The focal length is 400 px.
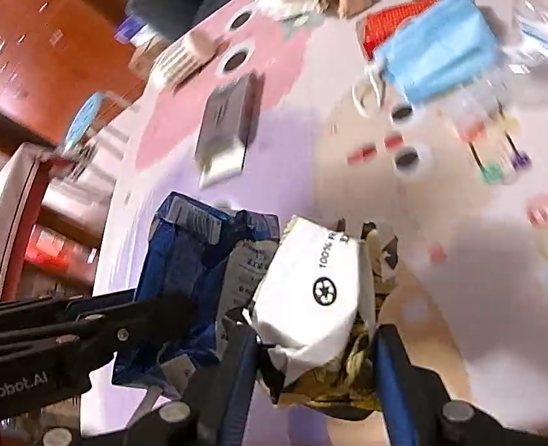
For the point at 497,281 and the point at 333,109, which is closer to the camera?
the point at 497,281

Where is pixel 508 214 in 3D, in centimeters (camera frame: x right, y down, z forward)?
(13.8, -0.6, 20.7)

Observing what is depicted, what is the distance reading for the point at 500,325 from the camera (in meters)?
0.186

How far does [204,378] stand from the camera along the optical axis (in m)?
0.095

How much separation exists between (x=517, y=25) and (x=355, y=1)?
19.5 cm

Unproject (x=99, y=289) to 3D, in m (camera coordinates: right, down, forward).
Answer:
(-0.226, 0.083, 0.477)

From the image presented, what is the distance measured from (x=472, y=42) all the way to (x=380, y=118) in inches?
3.75

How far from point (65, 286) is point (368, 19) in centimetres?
189.0

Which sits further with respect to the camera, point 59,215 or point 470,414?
point 59,215

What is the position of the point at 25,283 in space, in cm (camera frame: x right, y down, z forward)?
(-116.1, 26.8, 158.7)

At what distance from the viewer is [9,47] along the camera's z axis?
211.1 cm

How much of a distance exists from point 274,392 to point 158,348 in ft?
0.238

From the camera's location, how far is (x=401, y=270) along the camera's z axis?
239 mm

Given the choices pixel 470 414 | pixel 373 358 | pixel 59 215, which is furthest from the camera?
pixel 59 215

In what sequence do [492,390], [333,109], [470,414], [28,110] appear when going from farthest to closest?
[28,110], [333,109], [492,390], [470,414]

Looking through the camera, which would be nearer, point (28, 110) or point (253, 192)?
point (253, 192)

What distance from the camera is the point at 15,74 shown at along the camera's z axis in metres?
2.339

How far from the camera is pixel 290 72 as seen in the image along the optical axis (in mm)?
407

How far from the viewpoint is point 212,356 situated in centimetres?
17.4

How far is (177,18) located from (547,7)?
1622mm

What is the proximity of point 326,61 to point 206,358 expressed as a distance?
315mm

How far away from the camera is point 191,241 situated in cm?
17.9

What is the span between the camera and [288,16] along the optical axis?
44.8 cm
